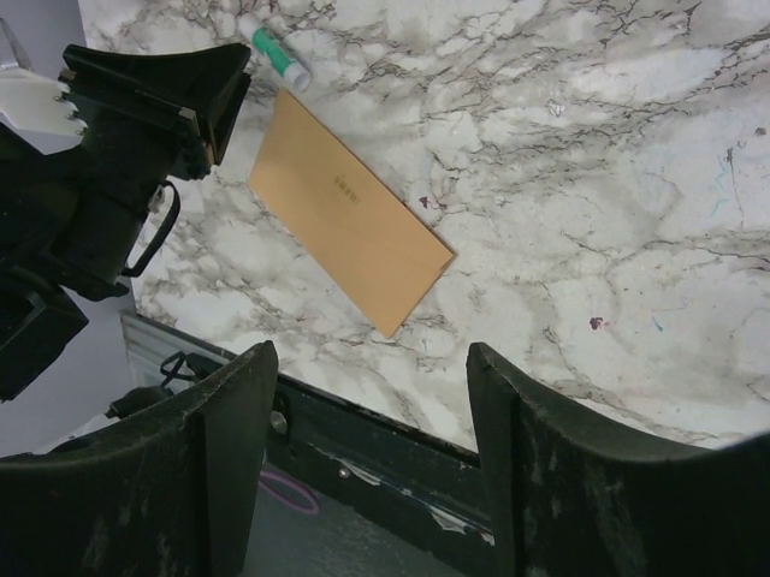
(1) left or right for the green-and-white glue stick
Solution: left
(2) From the tips of the fingers, how far forward along the approach axis is the green-and-white glue stick, in millimetres? Number only.
Solution: 358
